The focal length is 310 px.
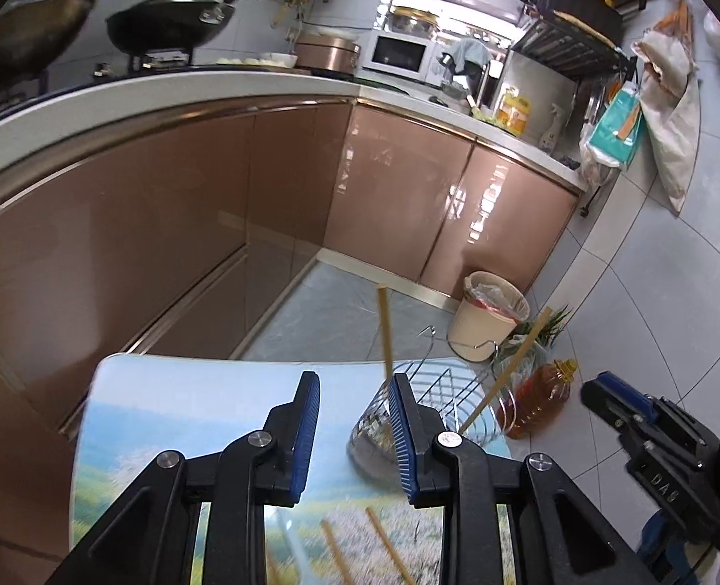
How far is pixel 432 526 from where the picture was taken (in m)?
0.279

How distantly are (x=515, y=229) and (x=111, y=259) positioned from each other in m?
1.192

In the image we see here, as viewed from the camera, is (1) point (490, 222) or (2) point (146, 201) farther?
(1) point (490, 222)

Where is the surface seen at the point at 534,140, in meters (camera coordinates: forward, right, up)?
(1.219, 0.874, 0.766)

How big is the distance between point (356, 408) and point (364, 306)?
876 mm

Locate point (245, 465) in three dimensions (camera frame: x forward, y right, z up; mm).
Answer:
(63, -28, -42)

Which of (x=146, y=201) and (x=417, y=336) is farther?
(x=417, y=336)

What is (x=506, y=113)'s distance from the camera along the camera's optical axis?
1.176 m

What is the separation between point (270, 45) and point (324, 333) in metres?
1.360

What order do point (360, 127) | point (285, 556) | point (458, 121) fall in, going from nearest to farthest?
1. point (285, 556)
2. point (458, 121)
3. point (360, 127)

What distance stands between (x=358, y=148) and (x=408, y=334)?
740 millimetres

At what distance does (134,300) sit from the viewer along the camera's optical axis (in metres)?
0.373

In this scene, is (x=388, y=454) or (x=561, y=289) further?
(x=561, y=289)

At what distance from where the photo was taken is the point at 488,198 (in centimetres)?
101.5

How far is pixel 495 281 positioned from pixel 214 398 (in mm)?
1095

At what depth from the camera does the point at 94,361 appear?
31.1cm

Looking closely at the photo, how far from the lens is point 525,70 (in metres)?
1.054

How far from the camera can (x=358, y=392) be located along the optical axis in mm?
409

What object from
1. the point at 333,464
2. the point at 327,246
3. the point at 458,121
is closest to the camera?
the point at 333,464

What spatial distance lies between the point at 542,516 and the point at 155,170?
47.4 centimetres

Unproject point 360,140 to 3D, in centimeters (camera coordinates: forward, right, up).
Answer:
(103.3, 0.2, 56.1)

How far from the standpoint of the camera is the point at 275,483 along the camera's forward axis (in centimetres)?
6.1

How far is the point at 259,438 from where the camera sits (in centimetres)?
7.3
